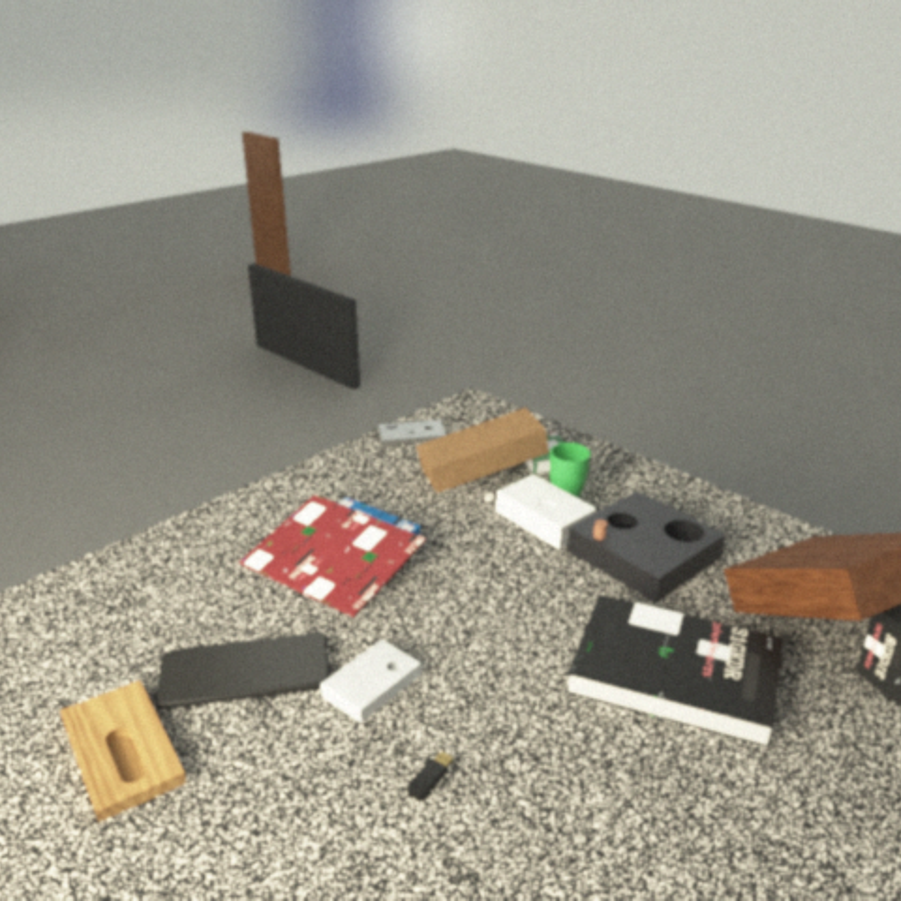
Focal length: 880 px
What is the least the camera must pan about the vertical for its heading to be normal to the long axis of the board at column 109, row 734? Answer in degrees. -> 58°
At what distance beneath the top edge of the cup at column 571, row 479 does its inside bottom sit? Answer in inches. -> 2.1 inches
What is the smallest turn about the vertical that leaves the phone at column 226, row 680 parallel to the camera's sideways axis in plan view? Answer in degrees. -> 10°
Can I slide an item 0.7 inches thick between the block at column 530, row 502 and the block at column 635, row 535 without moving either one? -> no
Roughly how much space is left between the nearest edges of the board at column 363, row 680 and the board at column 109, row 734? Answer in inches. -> 5.0 inches
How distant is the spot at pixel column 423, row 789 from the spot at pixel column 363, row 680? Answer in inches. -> 4.9 inches
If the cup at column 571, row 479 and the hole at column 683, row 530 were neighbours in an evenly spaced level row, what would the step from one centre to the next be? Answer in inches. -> 6.5 inches
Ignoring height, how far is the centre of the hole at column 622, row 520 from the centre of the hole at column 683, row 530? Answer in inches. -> 2.6 inches
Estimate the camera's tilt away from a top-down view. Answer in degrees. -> 61°
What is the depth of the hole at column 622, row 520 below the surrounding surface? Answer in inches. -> 0.5 inches
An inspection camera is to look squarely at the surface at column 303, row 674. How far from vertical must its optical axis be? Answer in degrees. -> 1°
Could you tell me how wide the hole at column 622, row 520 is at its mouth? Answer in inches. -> 1.4 inches
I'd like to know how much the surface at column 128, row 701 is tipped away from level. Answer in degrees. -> 0°
